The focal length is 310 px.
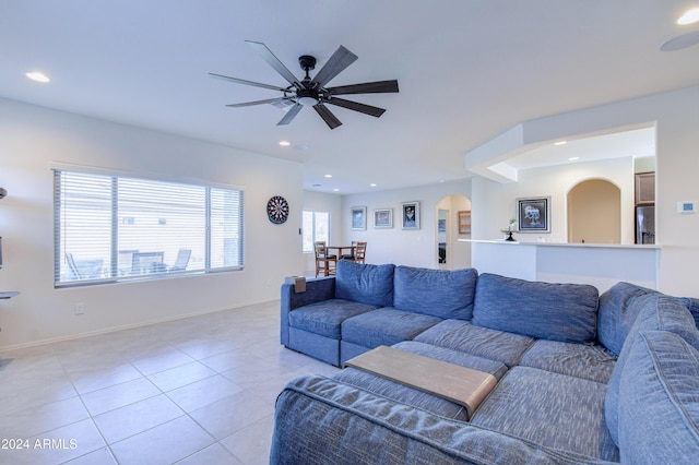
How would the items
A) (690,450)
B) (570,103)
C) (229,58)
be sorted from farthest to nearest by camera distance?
1. (570,103)
2. (229,58)
3. (690,450)

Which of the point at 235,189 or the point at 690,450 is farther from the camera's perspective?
the point at 235,189

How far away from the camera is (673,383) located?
28.0 inches

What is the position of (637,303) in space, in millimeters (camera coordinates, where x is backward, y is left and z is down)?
(-1726, -1595, 397)

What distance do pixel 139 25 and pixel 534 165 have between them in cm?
638

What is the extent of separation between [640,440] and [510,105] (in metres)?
3.30

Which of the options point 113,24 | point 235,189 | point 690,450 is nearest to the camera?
point 690,450

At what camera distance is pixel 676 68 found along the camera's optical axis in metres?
2.51

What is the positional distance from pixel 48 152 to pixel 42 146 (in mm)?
70

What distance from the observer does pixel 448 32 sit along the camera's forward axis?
204 centimetres

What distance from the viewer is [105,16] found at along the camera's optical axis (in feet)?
6.32

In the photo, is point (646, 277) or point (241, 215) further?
point (241, 215)

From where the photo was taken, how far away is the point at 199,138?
436 cm

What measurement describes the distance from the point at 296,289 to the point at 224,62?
2116mm

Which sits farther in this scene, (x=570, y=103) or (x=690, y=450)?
(x=570, y=103)

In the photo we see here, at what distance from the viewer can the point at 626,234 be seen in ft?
17.7

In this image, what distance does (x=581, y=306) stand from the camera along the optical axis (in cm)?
211

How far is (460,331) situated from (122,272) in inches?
156

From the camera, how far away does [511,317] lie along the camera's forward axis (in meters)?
2.31

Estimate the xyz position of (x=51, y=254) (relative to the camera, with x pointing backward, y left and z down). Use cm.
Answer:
(-337, 322, 24)

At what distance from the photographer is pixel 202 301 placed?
14.9 feet

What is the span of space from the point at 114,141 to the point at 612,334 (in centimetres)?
513

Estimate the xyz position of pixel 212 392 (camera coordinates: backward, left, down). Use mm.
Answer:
(-2352, 1035, 1209)
